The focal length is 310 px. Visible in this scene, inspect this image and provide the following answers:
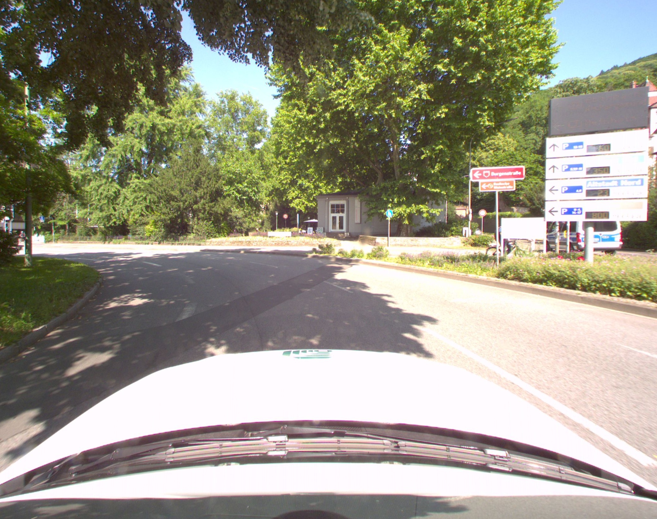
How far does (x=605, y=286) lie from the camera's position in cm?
706

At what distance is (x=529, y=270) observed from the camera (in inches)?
340

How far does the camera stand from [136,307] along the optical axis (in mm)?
6351

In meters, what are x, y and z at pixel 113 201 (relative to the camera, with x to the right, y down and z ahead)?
(-25.20, -6.62, 33.37)

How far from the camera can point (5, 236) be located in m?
12.8

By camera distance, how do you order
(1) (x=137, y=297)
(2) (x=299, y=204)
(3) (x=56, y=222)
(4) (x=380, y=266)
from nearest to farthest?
(1) (x=137, y=297), (4) (x=380, y=266), (3) (x=56, y=222), (2) (x=299, y=204)

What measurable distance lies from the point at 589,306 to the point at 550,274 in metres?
1.64

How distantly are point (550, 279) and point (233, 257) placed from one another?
14.7 meters

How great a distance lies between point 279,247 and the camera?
83.5 ft

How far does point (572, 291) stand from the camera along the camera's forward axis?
7.23 m

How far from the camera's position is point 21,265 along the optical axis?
12.2 metres

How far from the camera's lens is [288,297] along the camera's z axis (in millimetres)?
7356

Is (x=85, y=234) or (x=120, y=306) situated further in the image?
(x=85, y=234)

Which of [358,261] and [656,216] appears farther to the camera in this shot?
[656,216]

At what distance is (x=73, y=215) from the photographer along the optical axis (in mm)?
38415

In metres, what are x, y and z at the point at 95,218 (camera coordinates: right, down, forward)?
(-27.80, -4.77, 33.95)

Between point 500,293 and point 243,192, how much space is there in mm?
33511

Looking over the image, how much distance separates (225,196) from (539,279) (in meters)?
34.3

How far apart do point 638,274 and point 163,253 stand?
23.2 meters

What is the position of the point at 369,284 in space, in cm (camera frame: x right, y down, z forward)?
(115, 68, 906)

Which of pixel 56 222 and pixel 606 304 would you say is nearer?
pixel 606 304

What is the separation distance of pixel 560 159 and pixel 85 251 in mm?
31198

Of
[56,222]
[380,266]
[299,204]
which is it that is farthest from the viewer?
[299,204]
